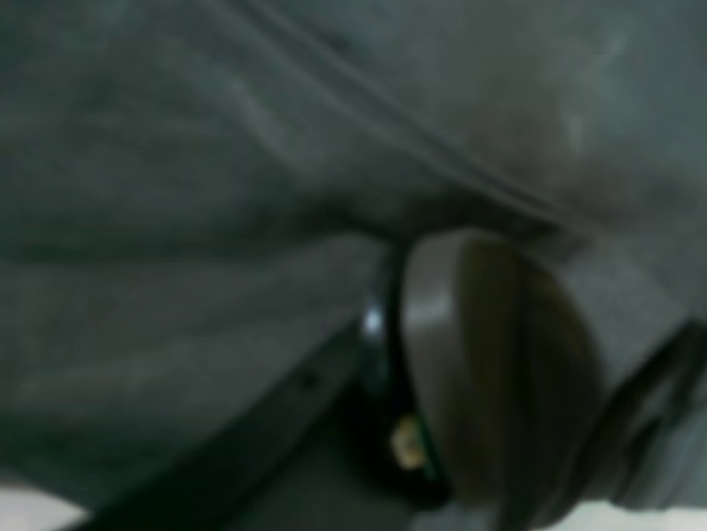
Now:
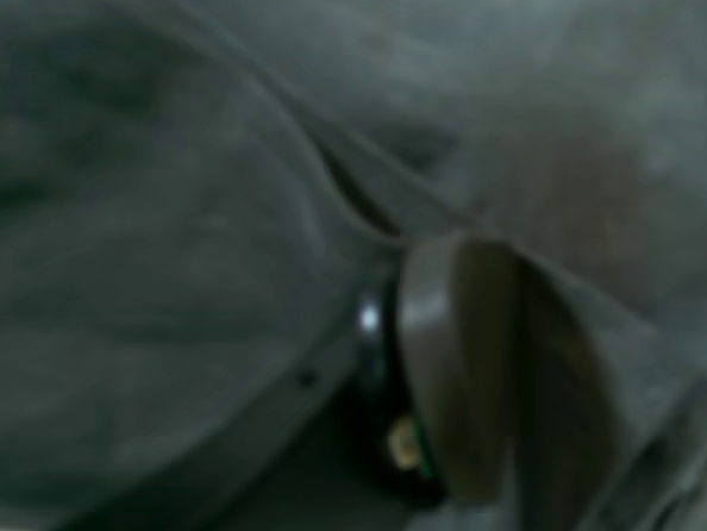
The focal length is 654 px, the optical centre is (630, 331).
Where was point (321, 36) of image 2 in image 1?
out of view
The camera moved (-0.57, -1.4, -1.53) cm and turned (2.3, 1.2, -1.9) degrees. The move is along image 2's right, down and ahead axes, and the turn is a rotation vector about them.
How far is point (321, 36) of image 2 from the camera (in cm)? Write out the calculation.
In image 1: out of view, so can't triangulate
Depth ≈ 11.5 cm
